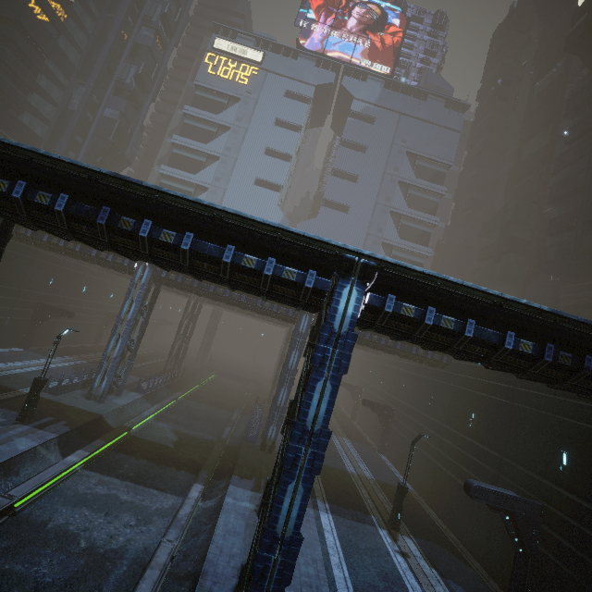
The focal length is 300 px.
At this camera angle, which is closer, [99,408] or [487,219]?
[99,408]

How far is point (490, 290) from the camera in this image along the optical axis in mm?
8961

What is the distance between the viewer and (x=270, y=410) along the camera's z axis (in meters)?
25.7

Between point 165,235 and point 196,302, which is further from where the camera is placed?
point 196,302

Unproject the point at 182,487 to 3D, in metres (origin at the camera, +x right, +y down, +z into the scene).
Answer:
(-6.61, 11.14, 17.27)

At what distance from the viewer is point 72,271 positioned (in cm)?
3412

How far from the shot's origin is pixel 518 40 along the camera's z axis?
5847 cm

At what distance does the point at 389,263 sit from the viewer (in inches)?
363

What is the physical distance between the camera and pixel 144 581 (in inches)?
400

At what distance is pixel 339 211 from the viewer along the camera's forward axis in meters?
52.4

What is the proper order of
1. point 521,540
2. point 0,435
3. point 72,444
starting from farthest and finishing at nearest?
1. point 72,444
2. point 0,435
3. point 521,540

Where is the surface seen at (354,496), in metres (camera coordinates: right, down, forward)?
(3.99, 13.61, 20.11)

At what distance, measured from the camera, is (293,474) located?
8594 mm

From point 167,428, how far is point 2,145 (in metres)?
21.9

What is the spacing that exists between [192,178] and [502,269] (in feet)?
163

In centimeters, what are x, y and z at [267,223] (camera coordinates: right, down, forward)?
(-84, -216, 880)

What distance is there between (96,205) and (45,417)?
16.1 m

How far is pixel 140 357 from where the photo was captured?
42.4m

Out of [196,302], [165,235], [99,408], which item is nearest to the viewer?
[165,235]

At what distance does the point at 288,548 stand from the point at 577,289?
38898mm

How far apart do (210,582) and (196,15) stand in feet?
335

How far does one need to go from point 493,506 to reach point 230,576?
1219 cm

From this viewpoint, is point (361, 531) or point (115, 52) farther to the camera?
point (115, 52)
